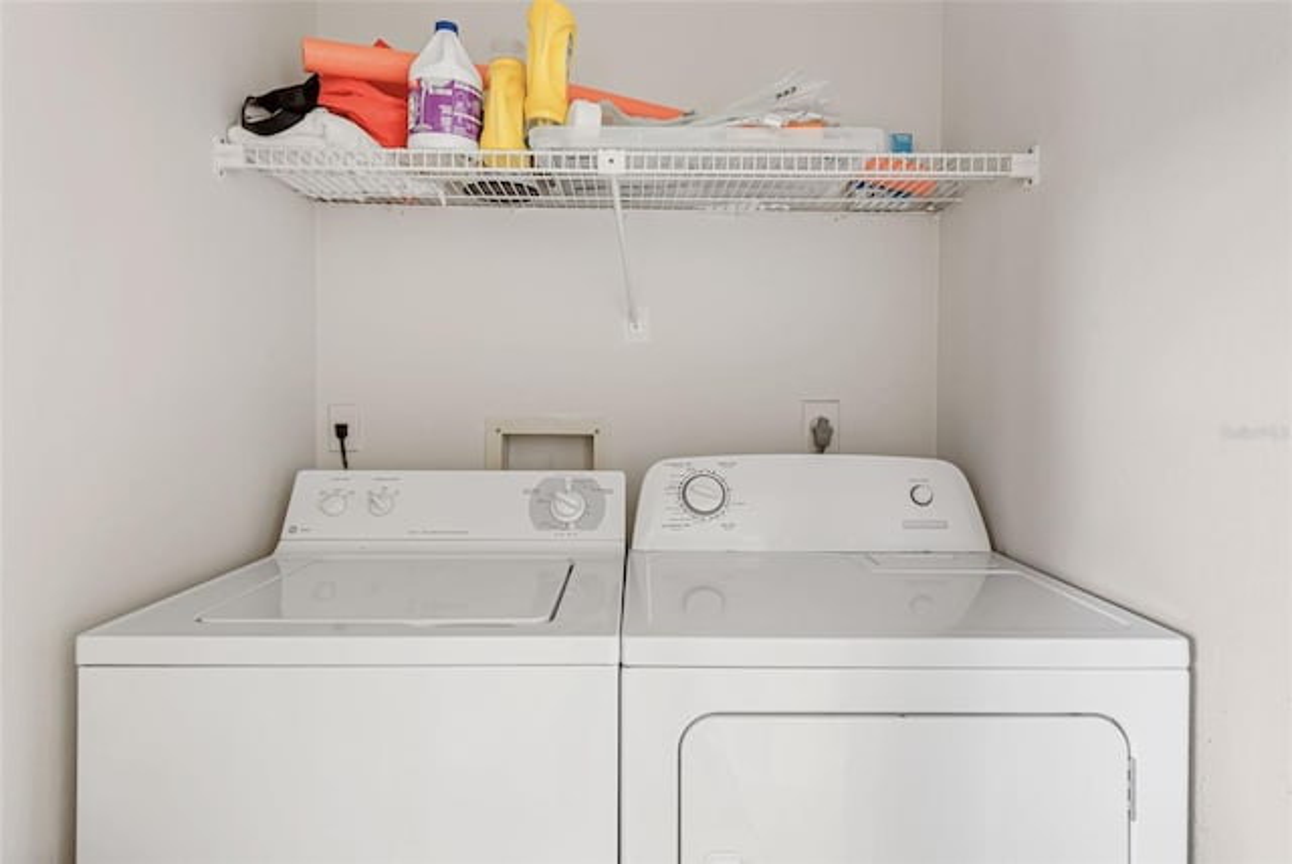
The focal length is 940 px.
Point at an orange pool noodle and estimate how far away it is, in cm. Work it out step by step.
Location: (398, 73)
Edges: (301, 53), (681, 114)
Size in pixels = √((681 - 301)² + (114 - 53)²) = 385 px
Physical size ≈ 64.9 cm
Distance = focal length × physical size / size in pixels = 940 × 64.9 / 385 = 158.5 cm
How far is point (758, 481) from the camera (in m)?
1.774
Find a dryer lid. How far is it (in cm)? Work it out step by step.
Location: (875, 616)
Edges: (628, 604), (1186, 644)
Size in pixels = √((1186 - 628)² + (644 - 604)²) = 559 px
Physical size ≈ 74.2 cm
Distance = focal length × physical size / size in pixels = 940 × 74.2 / 559 = 124.8 cm
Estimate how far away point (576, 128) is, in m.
1.540
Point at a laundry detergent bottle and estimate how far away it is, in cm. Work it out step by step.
Location: (443, 95)
Edges: (443, 148), (445, 21)
Size in pixels = √((445 - 443)² + (148 - 21)²) = 127 px
Physical size ≈ 20.5 cm
Distance = focal length × physical size / size in pixels = 940 × 20.5 / 127 = 151.7 cm
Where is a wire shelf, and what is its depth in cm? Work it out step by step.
Location: (634, 178)
Edges: (217, 166), (1034, 178)
Size in pixels = √((1034 - 217)² + (178 - 166)²) = 817 px
Physical size ≈ 142.7 cm
Distance = focal length × physical size / size in pixels = 940 × 142.7 / 817 = 164.2 cm
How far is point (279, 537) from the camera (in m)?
1.778
